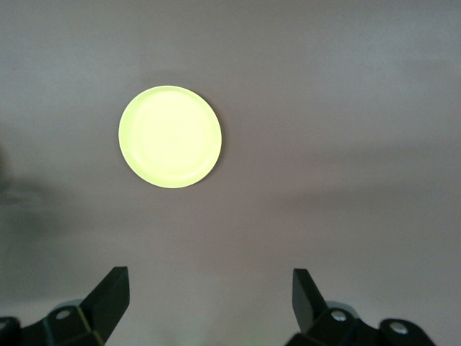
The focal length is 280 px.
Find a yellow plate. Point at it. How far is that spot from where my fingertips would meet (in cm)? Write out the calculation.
Where the fingertips would meet: at (213, 275), depth ≈ 16.4 cm
Yellow plate: at (168, 129), depth ≈ 50.6 cm
Ahead = object depth - fingertip depth = 50.6 - 16.4 = 34.2 cm
Right of the fingertips ≈ -10.4 cm
Down from the fingertips ≈ -14.1 cm
Total distance = sqrt(ahead^2 + right^2 + down^2) = sqrt(34.2^2 + (-10.4)^2 + (-14.1)^2) = 38.4 cm
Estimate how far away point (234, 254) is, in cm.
57.6
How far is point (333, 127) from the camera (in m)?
0.513
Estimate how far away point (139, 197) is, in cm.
54.4
